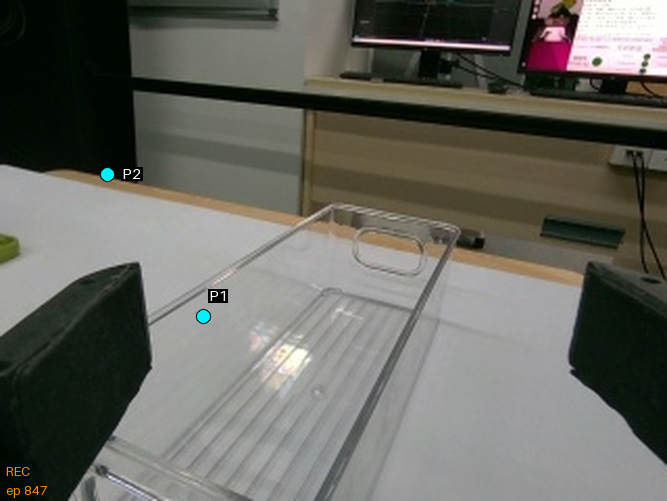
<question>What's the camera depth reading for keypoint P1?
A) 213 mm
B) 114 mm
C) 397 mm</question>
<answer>A</answer>
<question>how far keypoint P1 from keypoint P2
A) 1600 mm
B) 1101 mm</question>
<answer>A</answer>
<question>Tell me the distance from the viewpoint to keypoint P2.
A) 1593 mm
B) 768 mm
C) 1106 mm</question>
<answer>A</answer>
